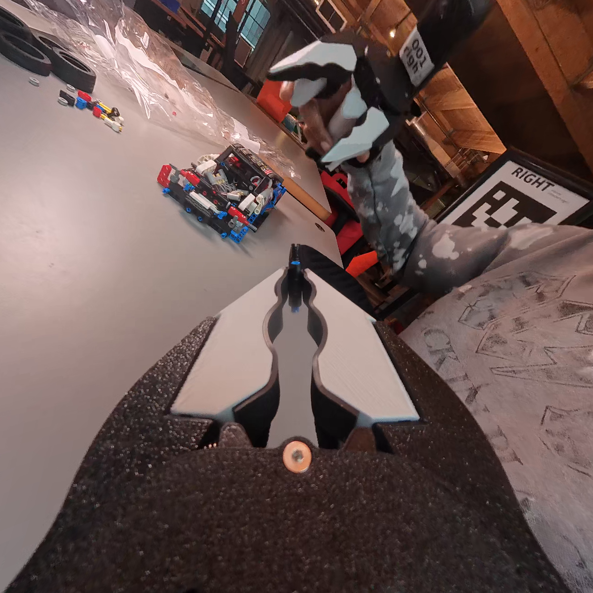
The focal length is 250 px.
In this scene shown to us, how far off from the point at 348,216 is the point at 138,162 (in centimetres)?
101.1

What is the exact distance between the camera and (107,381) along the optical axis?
0.14 meters

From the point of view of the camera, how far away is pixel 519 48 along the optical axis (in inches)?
112.44

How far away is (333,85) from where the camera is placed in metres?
0.26

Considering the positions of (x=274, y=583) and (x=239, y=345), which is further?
(x=239, y=345)

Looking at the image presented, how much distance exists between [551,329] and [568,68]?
481.3 centimetres

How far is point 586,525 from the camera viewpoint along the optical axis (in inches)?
5.72

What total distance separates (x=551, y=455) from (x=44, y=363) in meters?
0.31

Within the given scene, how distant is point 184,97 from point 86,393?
0.57m

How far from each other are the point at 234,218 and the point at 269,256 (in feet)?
0.26

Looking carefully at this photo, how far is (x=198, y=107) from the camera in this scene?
475 millimetres

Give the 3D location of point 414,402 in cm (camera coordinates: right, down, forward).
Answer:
(3.2, 2.8, 6.7)

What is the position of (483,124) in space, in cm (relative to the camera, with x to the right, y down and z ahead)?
(347.9, -320.9, 463.6)

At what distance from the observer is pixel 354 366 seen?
0.08m

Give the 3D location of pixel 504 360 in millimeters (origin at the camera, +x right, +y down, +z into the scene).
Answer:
(190, 59, 227)

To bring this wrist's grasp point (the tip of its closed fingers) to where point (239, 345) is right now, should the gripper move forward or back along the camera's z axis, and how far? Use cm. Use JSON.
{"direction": "back", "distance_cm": 6.9}

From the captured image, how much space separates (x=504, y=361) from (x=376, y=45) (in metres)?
0.34

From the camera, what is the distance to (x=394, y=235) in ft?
1.36

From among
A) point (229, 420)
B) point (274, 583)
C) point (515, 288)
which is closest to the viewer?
point (274, 583)

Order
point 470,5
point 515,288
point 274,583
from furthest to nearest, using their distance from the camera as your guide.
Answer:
point 515,288
point 470,5
point 274,583

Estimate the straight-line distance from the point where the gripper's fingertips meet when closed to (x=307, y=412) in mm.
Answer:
131

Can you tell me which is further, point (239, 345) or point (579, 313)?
point (579, 313)

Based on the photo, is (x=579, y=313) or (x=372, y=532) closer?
(x=372, y=532)

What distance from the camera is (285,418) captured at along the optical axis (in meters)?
0.20

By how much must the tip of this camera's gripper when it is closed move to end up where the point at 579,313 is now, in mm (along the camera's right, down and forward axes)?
(249, 29, 66)

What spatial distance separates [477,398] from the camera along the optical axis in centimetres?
22.2

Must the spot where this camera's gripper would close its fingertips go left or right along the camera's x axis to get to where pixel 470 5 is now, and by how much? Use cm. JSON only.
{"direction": "right", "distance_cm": 13.8}
